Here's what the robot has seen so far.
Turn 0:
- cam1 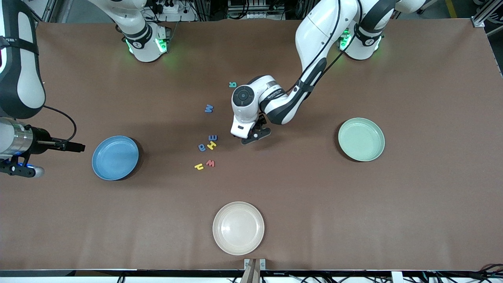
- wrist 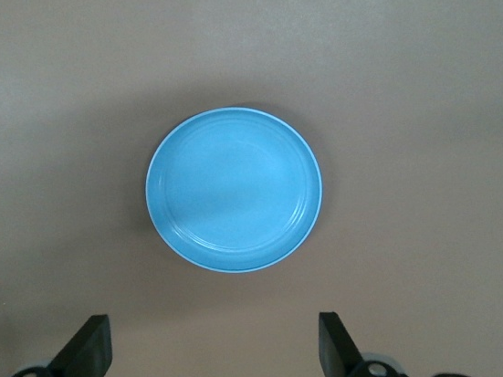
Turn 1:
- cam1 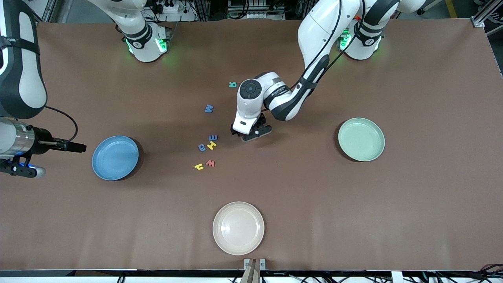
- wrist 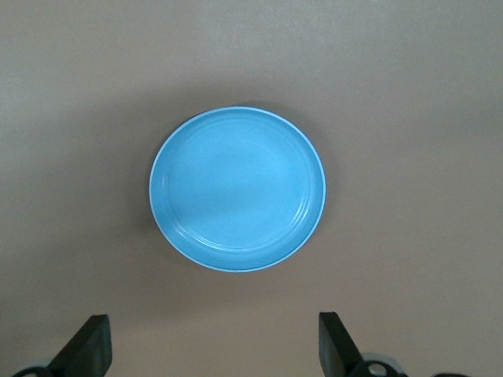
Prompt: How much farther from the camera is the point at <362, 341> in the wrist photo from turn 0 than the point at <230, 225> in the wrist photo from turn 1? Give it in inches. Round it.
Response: 3 in.

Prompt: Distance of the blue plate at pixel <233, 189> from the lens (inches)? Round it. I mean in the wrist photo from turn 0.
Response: 16 in.

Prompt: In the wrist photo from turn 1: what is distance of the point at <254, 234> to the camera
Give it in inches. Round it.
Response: 17 in.

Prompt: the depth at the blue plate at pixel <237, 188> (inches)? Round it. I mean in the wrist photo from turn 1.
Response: 16 in.

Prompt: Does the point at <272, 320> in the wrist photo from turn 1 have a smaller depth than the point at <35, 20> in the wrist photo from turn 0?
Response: No.

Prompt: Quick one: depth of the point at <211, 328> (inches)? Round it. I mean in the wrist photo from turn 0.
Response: 19 in.

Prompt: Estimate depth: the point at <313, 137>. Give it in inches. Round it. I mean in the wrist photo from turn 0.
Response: 16 in.

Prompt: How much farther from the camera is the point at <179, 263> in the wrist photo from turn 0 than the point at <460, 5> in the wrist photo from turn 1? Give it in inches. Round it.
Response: 3 in.

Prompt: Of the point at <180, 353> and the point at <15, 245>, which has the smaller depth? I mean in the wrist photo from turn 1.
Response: The point at <15, 245>.

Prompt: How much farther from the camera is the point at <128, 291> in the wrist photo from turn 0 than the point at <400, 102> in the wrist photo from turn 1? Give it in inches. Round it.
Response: 3 in.

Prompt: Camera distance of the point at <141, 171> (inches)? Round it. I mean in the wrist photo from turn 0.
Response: 16 in.

